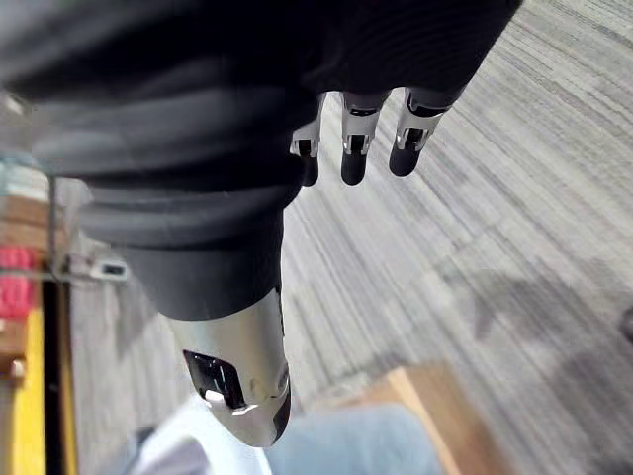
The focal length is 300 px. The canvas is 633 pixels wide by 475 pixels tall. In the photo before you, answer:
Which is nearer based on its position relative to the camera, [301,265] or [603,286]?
[603,286]

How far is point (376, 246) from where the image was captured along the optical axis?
27.37 inches

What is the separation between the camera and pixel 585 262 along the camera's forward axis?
467 mm

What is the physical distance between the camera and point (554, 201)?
50.6cm

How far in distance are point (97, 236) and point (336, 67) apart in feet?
0.191

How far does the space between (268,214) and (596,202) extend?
621mm

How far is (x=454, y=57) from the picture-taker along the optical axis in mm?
74

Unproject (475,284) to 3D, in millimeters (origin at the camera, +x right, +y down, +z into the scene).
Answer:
(308, 67, 556)

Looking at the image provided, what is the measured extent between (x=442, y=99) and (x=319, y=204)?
729 mm

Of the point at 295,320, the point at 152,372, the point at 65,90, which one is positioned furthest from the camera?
the point at 152,372

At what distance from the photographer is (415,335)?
0.604 meters

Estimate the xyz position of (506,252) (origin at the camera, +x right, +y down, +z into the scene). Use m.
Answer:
(0.351, 0.009, 0.534)

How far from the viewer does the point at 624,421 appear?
1.328 ft

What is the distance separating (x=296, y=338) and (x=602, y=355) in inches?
23.19

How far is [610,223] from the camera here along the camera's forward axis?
45.6 cm

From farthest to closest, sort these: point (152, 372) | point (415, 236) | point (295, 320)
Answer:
1. point (152, 372)
2. point (295, 320)
3. point (415, 236)

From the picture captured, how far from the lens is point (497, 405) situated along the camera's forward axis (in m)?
0.501

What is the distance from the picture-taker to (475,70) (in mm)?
86

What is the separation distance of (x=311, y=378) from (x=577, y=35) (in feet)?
2.856

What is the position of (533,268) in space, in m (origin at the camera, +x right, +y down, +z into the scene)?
(0.379, 0.035, 0.507)

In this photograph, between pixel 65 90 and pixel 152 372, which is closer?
pixel 65 90

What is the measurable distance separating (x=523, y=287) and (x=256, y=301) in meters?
0.580

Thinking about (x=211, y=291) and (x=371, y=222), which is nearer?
(x=211, y=291)
